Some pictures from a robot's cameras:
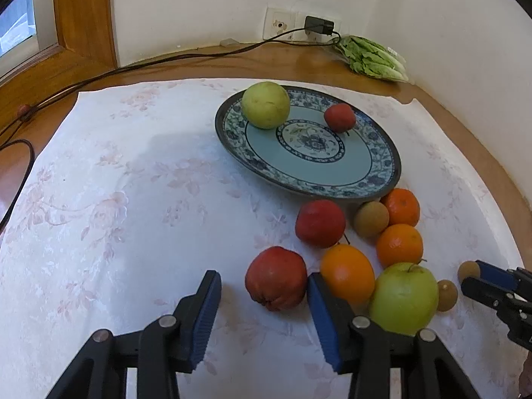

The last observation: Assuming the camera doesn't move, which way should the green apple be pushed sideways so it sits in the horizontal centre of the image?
left
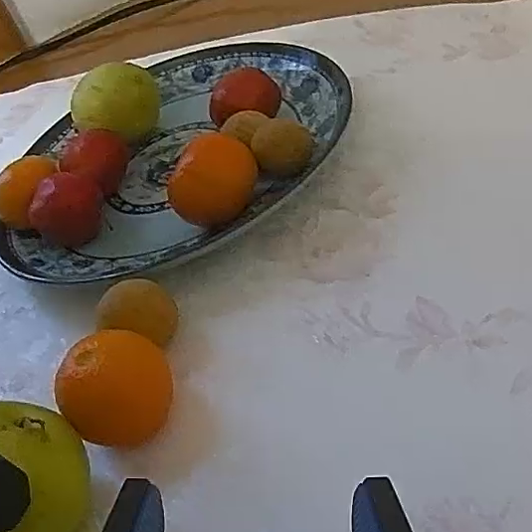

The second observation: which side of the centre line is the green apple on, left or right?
left
